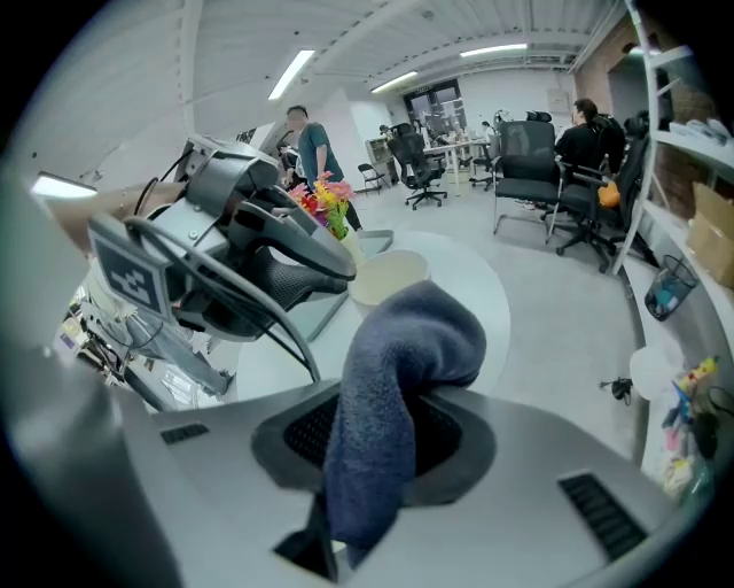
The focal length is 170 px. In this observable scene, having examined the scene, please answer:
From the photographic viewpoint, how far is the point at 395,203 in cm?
264.2

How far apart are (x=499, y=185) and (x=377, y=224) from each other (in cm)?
151.7

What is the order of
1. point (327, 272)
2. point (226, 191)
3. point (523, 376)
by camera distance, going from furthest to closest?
point (523, 376) > point (327, 272) > point (226, 191)

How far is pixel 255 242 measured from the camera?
0.108 meters

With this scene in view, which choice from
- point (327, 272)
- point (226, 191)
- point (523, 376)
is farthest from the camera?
point (523, 376)

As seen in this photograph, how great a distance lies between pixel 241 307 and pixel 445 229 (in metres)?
1.869

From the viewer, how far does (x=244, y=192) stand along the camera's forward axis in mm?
103

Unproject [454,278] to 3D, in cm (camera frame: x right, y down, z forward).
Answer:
(12.9, -2.0, 25.2)

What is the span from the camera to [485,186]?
2.055m

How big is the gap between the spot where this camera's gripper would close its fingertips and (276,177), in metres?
0.161

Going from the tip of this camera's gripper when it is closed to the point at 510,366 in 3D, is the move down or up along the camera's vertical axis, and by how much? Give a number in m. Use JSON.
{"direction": "down", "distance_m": 0.300}

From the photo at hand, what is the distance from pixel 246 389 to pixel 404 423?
28.3 cm

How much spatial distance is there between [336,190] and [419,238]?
0.206m

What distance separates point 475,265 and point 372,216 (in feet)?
8.422

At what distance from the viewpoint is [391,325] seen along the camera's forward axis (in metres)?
0.089

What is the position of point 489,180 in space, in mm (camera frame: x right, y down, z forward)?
(1828, -1710, 2113)

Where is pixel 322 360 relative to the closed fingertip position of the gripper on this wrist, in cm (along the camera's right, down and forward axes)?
(-5.8, 4.0, 11.5)

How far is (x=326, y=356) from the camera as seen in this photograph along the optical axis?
0.737 feet

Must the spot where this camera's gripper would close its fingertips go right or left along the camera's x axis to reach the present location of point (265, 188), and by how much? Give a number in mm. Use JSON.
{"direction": "left", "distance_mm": 77}

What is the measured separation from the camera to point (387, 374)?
0.072 m

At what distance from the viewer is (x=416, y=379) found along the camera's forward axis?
8.1 cm

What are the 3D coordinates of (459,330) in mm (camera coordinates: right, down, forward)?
(54, 24, 98)

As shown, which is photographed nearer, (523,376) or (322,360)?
(322,360)

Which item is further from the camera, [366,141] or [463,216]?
[366,141]

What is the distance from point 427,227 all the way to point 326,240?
1.876 metres

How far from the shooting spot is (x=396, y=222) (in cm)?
211.5

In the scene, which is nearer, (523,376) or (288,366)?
(288,366)
